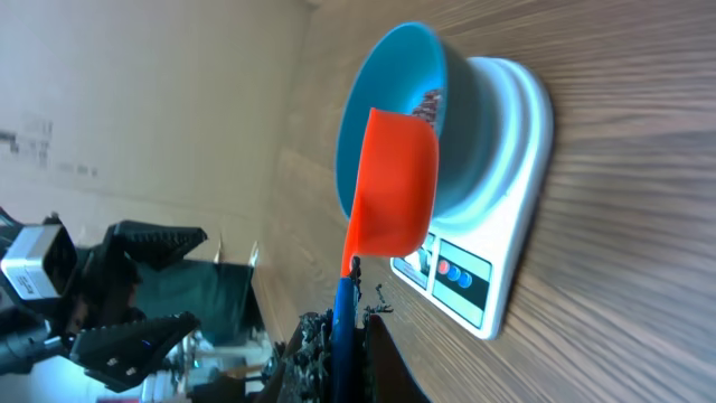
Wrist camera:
In tool coordinates, the vertical delta from the gripper's pointing axis to the scoop at (391, 184) is 0.021 m up.
The gripper's remaining advance to be level with the scoop at (391, 184) is 0.051 m.
Measured left/right from the fingertips, the scoop at (391, 184) sits 0.013 m right.
